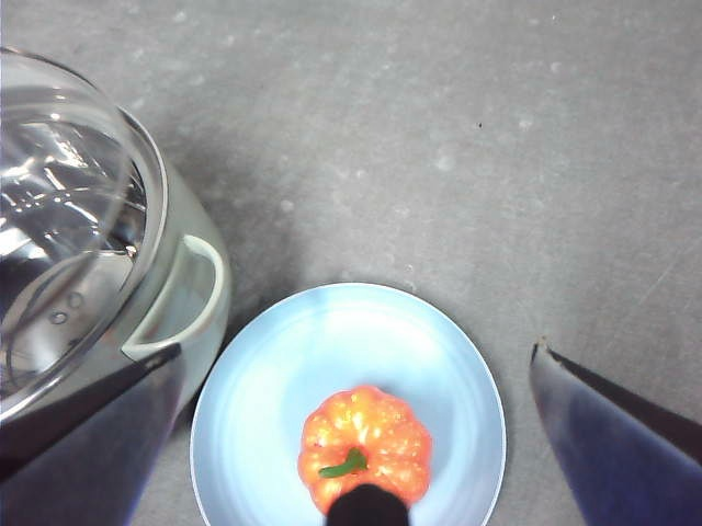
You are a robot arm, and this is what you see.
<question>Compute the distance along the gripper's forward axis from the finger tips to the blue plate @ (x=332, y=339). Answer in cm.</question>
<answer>Roughly 20.2 cm.</answer>
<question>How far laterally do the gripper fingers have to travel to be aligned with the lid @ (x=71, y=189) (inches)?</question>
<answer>8.1 in left.</answer>
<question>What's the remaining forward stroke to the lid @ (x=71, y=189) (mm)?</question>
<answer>Roughly 237 mm.</answer>
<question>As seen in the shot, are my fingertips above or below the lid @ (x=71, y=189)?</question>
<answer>Below.</answer>
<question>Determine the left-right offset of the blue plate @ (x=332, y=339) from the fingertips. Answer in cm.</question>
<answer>1.9 cm left.</answer>
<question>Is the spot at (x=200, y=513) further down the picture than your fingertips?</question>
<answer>Yes.</answer>
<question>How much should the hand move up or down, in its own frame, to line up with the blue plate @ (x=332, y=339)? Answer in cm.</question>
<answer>11.2 cm down.</answer>
